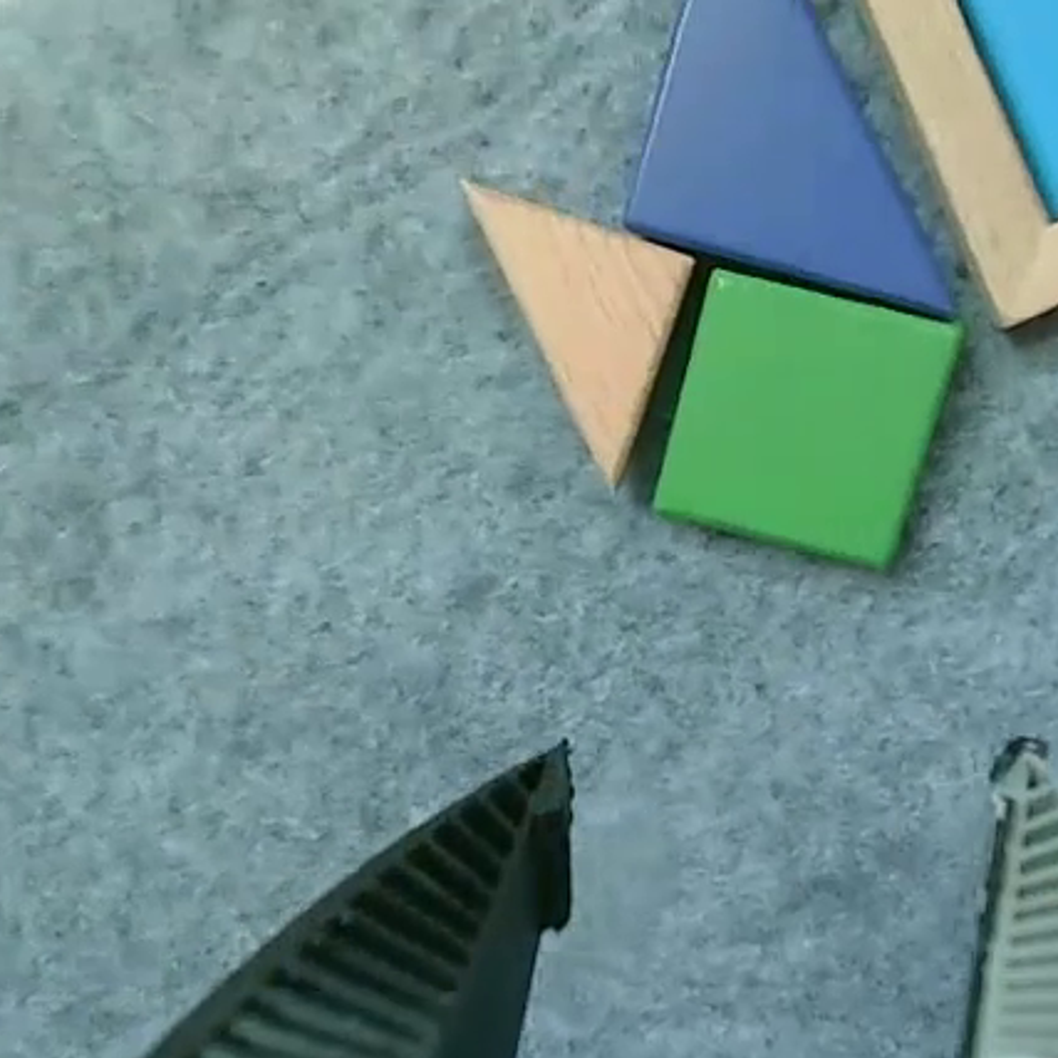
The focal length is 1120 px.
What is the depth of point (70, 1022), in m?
0.209
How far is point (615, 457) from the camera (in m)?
0.160
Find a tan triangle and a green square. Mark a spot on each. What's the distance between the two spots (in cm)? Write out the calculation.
Tan triangle: pixel (590, 301), depth ≈ 15.6 cm
Green square: pixel (806, 417), depth ≈ 15.6 cm
Difference in the image plane ≈ 3.4 cm
Depth difference = 15.6 - 15.6 = 0.0 cm
Total distance = √(difference in the image plane² + depth difference²) = √(3.4² + 0.0²) = 3.4 cm
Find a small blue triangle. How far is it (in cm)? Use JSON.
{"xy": [1056, 75], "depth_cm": 14.2}
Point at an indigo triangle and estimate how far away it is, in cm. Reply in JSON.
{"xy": [774, 152], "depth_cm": 14.9}
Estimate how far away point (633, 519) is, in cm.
17.2
